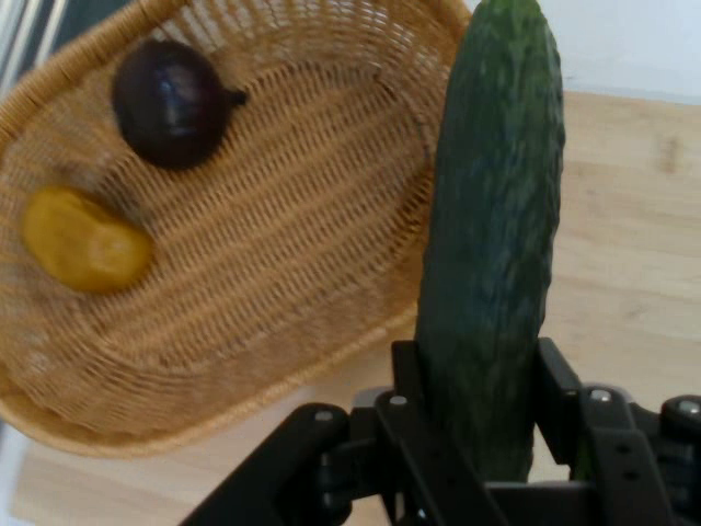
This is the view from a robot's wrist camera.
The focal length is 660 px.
Please tell me the depth of the dark purple onion at (171, 102) as seen from the camera. Roughly is fine. Don't use digits. Forty centimetres.
Please tell me the depth of the surface at (169, 274) as seen from the camera. Roughly is fine. Don't use digits. Forty-six centimetres.
Please tell me the depth of the yellow fruit at (85, 242) as seen from the camera. Roughly is fine. Don't use digits. Forty-two centimetres.
